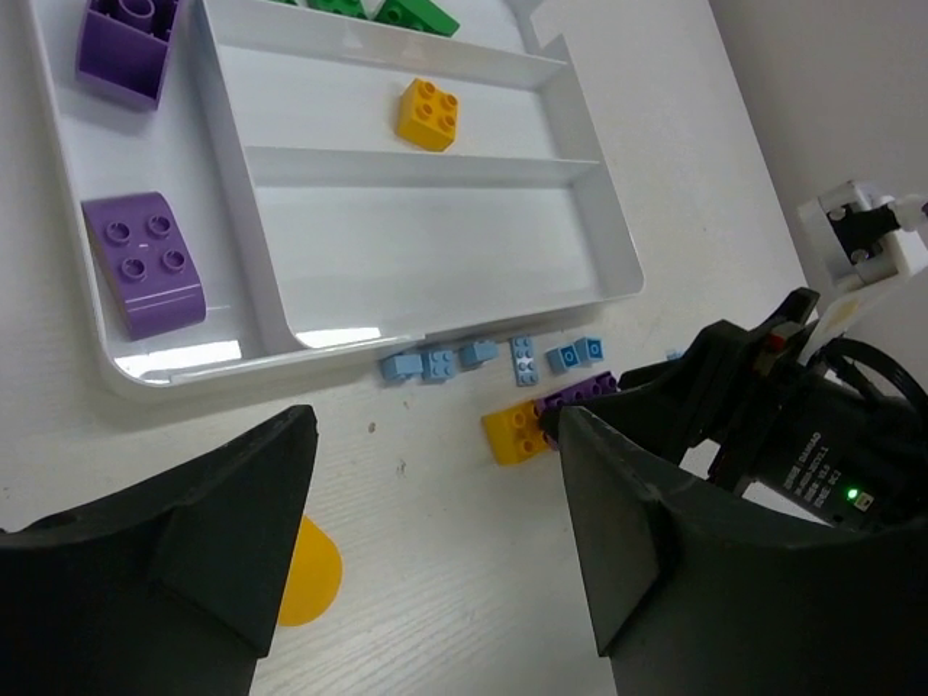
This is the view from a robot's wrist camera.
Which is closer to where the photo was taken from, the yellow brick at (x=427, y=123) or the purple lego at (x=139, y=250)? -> the purple lego
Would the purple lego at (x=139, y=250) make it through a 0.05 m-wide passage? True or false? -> true
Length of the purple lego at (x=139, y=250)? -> 0.059 m
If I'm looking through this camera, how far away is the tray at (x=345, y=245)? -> 0.310 m
